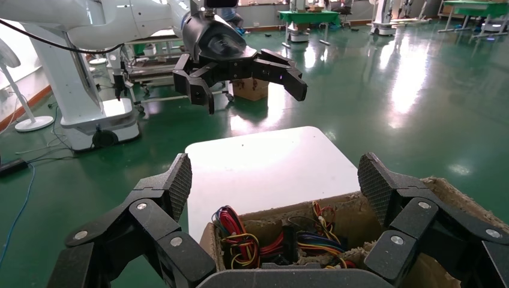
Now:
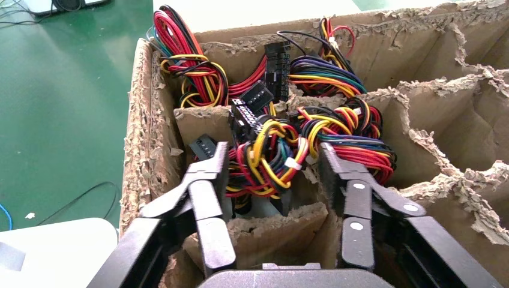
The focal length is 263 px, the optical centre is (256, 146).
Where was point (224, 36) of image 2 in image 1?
[256, 216]
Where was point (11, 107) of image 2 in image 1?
[38, 234]
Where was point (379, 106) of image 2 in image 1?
[354, 259]
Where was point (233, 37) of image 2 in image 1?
[261, 216]
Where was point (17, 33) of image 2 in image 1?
[57, 166]
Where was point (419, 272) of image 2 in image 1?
on the gripper
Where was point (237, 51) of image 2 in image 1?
[264, 224]
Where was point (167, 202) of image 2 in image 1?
out of view
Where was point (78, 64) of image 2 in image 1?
[104, 192]
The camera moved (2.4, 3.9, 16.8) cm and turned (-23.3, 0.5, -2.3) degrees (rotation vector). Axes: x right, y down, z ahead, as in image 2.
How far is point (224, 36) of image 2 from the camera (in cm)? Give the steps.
In image 1: (256, 216)
Lens distortion: small
Without the rotation = (256, 216) rotated by (23.3, -0.5, 2.3) degrees = (253, 107)
Disparity in y = 107 − 36 = 71 px
Pixels from centre = 107 − 146 = -39 px
Depth = (focal length × move down − pixels from centre × move ahead) ÷ disparity = (263 × 3.9 − (-39) × 16.8) ÷ 71 = (1025.7 − (-655.2)) ÷ 71 = 1680.9 ÷ 71 = 23.7 cm
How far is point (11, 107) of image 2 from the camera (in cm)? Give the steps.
In image 1: (38, 234)
Lens distortion: small
Without the rotation = (38, 234) rotated by (23.3, -0.5, 2.3) degrees = (42, 116)
Disparity in x = 42 − 11 = 31 px
Pixels from centre = 42 − 256 = -214 px
Depth = (focal length × move right − pixels from centre × move ahead) ÷ disparity = (263 × 2.4 − (-214) × 16.8) ÷ 31 = (631.2 − (-3595.2)) ÷ 31 = 4226.4 ÷ 31 = 136.3 cm
